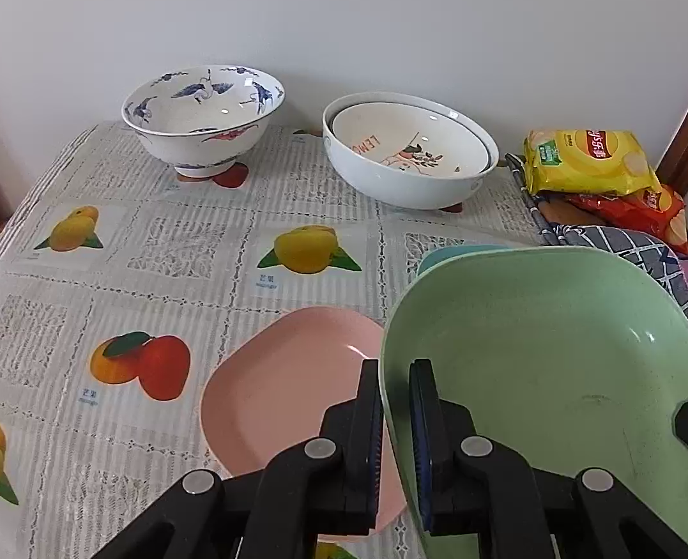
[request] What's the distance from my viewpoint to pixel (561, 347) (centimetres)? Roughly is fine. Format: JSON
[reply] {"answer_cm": 14}
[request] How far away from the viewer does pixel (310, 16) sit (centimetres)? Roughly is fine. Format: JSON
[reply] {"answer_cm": 40}
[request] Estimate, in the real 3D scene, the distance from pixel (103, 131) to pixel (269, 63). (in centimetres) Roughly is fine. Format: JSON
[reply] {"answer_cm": 25}
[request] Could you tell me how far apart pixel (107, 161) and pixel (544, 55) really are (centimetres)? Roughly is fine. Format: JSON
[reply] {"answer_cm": 59}
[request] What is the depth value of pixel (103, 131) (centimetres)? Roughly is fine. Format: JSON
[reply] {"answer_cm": 45}
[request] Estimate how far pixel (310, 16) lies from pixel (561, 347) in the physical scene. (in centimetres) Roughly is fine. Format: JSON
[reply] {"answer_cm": 46}
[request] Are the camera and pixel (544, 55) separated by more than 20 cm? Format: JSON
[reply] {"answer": true}
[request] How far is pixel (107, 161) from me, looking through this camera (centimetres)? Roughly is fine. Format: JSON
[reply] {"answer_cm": 40}
